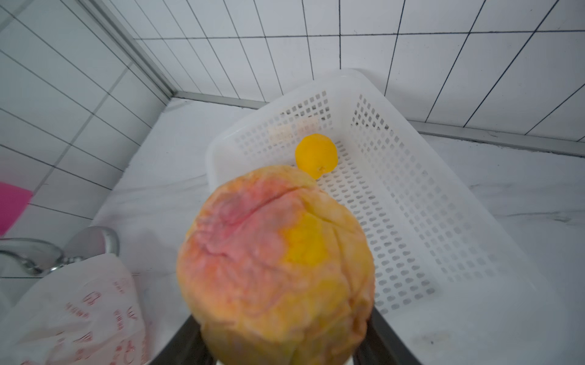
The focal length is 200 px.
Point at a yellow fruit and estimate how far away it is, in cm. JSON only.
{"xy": [315, 152], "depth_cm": 33.6}
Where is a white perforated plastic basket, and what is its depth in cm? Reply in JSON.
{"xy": [470, 290], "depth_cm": 23.1}
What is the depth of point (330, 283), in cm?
5.9
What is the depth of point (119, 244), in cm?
42.8
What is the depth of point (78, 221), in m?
0.499
